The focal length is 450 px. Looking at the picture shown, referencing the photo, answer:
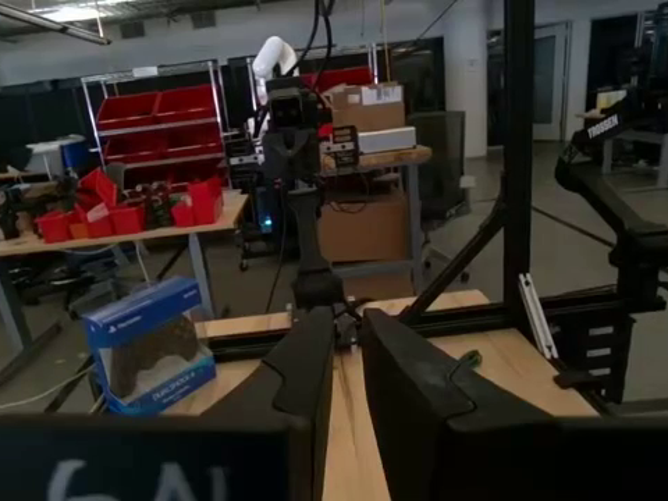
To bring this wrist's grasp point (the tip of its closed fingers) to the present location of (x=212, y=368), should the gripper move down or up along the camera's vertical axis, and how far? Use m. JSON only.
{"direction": "down", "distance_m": 0.192}

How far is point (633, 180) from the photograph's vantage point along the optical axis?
210.20 inches

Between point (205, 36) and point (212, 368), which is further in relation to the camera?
point (205, 36)

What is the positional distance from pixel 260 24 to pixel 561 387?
5.258 metres

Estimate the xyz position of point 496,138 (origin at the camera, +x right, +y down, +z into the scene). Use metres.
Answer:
(1.935, -1.342, 5.485)

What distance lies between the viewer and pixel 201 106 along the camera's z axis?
403.9 cm

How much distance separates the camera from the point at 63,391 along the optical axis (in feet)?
7.373

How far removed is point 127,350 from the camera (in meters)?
0.680

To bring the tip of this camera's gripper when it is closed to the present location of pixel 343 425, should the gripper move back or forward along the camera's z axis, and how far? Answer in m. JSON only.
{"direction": "forward", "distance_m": 0.546}

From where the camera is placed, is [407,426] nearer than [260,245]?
Yes

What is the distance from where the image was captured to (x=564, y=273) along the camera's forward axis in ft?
10.292

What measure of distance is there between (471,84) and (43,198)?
455.6 cm

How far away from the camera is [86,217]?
210.0 centimetres

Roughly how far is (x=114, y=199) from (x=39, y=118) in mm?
3017

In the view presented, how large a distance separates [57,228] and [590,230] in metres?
3.910

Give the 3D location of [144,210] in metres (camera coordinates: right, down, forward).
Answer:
(-0.946, -0.197, 2.194)

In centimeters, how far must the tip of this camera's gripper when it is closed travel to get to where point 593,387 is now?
71.4

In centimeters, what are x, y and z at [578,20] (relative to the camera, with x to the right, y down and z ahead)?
(277.0, -261.8, 522.4)

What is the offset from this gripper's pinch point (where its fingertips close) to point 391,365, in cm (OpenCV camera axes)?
(0.5, 0.1, -2.8)

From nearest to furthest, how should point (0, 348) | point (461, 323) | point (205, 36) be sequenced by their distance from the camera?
point (461, 323) → point (0, 348) → point (205, 36)

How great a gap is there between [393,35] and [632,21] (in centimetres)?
270.8

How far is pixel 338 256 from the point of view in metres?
2.642

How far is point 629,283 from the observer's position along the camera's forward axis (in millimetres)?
876

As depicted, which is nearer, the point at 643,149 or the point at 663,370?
the point at 663,370

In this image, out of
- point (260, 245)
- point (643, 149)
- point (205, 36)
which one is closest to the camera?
point (260, 245)

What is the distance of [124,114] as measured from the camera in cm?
402.1

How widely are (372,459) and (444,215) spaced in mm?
2664
